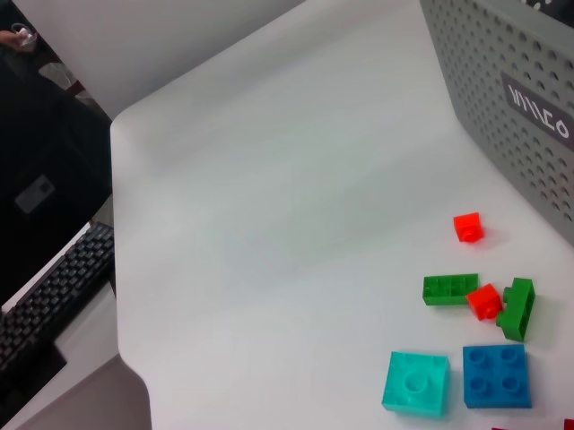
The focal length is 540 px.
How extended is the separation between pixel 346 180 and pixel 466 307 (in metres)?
0.16

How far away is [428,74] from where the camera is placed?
0.49m

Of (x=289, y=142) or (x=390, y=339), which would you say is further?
(x=289, y=142)

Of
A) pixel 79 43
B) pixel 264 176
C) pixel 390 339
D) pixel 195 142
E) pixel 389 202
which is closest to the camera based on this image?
pixel 390 339

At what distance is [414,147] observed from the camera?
0.43 metres

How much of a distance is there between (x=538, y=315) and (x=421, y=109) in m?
0.22

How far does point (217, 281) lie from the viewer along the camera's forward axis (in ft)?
1.42

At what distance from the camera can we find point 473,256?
34.4cm

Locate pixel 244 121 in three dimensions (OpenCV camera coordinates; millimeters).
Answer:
(-51, -103, 575)

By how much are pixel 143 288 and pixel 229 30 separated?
0.41 m

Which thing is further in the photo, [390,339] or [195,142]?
[195,142]

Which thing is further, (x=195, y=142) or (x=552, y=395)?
(x=195, y=142)

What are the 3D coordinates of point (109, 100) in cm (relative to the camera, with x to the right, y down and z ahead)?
(-25.8, -16.7, 77.5)

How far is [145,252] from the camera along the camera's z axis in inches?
19.75

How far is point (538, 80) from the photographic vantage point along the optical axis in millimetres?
235

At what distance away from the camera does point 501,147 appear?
33.0 centimetres

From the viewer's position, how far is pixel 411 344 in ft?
1.06

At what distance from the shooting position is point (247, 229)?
458 millimetres

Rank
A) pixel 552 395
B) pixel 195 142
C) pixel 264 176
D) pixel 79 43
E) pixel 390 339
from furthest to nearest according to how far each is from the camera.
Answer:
pixel 79 43
pixel 195 142
pixel 264 176
pixel 390 339
pixel 552 395

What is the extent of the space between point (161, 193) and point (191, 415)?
0.848 ft

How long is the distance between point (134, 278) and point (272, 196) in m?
0.14

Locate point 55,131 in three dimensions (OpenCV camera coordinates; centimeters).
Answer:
(-32.1, -11.8, 74.2)

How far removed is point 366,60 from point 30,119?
0.45 meters
